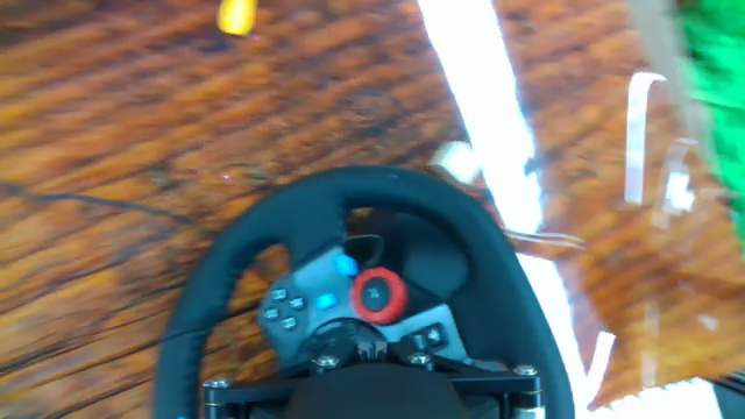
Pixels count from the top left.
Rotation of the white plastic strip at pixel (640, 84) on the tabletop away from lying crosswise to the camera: 81 degrees
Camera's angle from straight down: 4 degrees
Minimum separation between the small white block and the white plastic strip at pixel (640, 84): 14.4 cm
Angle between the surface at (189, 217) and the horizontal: 0 degrees
